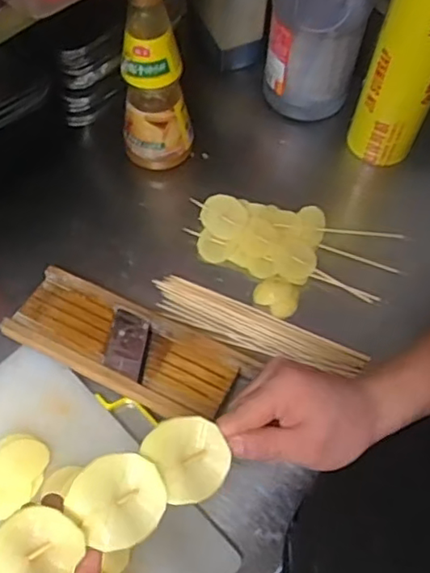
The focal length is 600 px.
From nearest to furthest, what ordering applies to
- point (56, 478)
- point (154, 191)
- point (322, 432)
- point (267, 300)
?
point (322, 432) < point (56, 478) < point (267, 300) < point (154, 191)

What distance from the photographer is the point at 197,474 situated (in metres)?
0.403

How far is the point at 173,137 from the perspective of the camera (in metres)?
0.779

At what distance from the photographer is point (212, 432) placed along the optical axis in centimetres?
41.2

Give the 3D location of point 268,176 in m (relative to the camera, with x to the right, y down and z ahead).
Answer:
(0.079, -0.164, 0.899)

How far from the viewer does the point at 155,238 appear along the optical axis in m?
0.834

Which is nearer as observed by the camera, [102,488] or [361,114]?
[102,488]

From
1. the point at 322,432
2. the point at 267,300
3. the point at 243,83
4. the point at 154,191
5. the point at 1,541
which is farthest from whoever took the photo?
the point at 243,83

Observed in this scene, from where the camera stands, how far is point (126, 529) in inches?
14.73

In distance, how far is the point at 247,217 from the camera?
76.8cm

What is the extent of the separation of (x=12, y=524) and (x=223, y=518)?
0.315 meters

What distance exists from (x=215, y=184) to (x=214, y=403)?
35.7 centimetres

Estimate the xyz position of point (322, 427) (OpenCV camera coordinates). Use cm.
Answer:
(6.9, 9.1, 40.1)

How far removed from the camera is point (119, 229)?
83.6 centimetres

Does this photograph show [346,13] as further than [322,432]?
Yes

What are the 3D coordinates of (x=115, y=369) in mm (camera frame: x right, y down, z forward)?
(-109, 90, 652)

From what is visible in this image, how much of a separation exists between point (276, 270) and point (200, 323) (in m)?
0.117

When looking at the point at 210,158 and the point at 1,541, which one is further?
the point at 210,158

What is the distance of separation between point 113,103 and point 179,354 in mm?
369

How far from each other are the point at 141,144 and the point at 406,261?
36.9 cm

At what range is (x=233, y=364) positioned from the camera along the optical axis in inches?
26.59

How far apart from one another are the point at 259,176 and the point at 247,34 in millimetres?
207

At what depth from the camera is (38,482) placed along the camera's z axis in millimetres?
607
